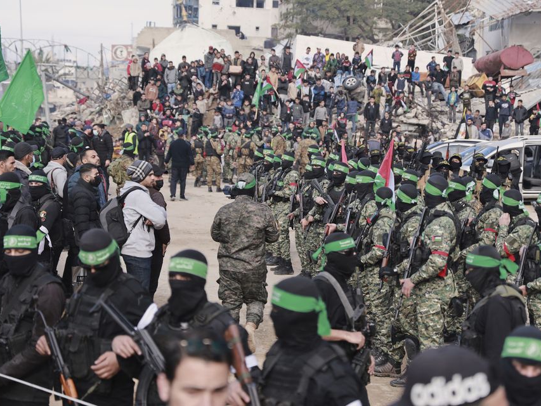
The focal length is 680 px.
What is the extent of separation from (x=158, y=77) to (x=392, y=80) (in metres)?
10.1

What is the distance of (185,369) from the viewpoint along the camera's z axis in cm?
259

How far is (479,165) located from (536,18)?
25585 mm

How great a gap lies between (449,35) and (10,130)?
109 ft

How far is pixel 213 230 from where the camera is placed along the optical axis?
7.33 metres

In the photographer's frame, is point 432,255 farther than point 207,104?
No

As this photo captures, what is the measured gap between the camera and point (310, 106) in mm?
27363

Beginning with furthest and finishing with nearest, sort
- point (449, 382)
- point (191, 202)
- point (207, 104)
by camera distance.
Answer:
point (207, 104)
point (191, 202)
point (449, 382)

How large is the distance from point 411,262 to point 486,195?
8.15 feet

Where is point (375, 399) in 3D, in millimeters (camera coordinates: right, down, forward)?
(1033, 1933, 6668)

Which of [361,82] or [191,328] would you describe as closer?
[191,328]

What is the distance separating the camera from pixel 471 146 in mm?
19361

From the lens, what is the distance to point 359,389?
3.42 meters

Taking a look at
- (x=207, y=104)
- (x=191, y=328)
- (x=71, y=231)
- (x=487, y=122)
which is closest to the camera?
(x=191, y=328)

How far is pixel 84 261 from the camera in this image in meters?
4.02

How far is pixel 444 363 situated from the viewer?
2240 millimetres

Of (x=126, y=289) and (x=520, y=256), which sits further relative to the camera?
(x=520, y=256)

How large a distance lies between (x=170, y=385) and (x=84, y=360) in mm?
1504

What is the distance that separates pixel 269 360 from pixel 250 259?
3864mm

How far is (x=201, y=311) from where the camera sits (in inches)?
149

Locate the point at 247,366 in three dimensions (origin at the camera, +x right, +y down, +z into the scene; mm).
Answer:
(-116, 812, 3372)

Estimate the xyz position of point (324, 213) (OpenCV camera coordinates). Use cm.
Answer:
(80, 16, 1013)

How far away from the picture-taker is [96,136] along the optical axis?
1708cm
